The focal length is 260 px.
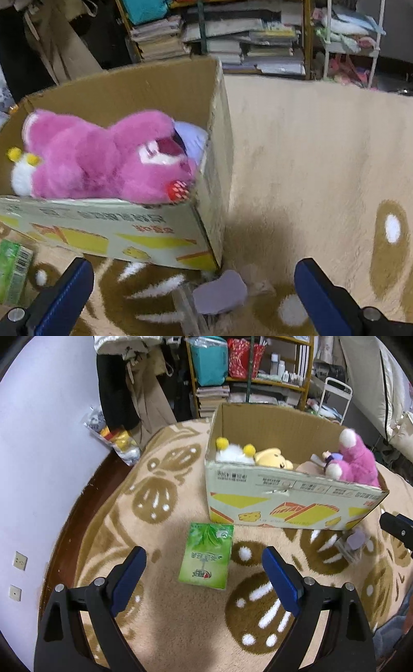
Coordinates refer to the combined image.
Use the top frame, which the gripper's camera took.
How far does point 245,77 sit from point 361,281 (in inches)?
12.93

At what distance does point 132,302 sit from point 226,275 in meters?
0.09

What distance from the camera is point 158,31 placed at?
33.53 inches

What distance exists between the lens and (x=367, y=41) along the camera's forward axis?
23.84 inches

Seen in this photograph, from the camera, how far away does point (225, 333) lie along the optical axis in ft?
0.55

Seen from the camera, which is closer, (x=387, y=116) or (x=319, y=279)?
(x=319, y=279)

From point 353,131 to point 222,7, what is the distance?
78.2 centimetres

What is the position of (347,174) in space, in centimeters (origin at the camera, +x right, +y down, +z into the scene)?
(14.8, 0.4, 23.9)

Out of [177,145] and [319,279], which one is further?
[177,145]

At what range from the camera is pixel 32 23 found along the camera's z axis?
2.144 feet

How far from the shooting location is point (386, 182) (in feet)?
0.73

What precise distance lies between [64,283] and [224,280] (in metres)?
0.13

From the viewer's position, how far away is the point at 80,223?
0.15m

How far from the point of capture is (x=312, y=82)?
356 millimetres

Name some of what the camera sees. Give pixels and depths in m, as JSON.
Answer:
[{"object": "box", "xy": [113, 233], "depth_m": 0.157}, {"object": "fluffy pink bear toy", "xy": [104, 159], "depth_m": 0.130}, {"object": "green pack", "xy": [9, 279], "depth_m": 0.191}]

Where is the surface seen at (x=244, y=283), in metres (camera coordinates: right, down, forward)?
(0.029, 0.085, 0.175)

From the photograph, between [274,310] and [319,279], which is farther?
[274,310]

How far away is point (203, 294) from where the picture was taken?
0.593 feet
